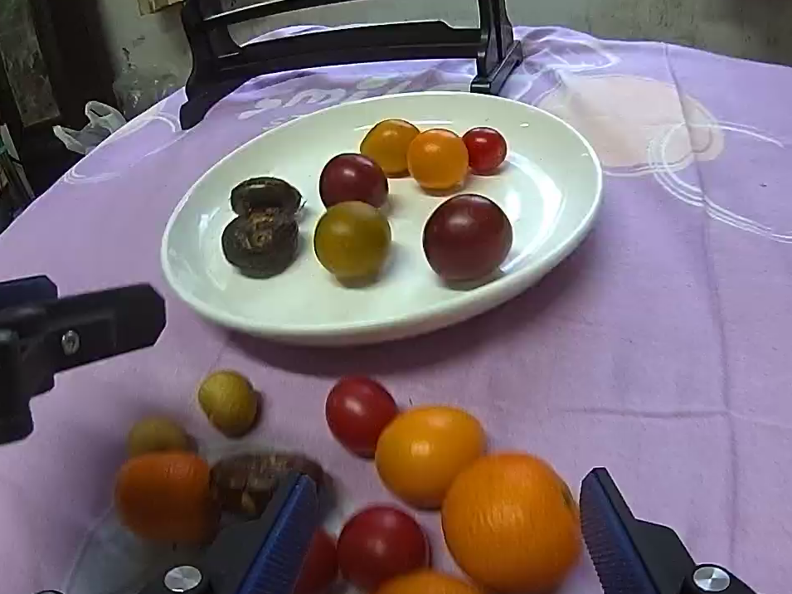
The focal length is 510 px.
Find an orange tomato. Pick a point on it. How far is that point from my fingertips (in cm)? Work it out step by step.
Where the fingertips would meet: pixel (454, 488), depth ~ 12.9 cm
Orange tomato: pixel (421, 450), depth ~ 16.7 cm
Forward = object depth - fingertip depth = 16.7 - 12.9 = 3.8 cm
Right of the fingertips ~ -1.0 cm
Down from the fingertips ~ -0.2 cm
Total distance = sqrt(forward**2 + right**2 + down**2) = sqrt(3.8**2 + (-1.0)**2 + (-0.2)**2) = 3.9 cm
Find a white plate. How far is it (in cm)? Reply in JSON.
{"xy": [551, 181], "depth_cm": 29.1}
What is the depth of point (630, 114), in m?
0.35
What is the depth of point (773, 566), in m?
0.14
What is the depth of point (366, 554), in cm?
14.7
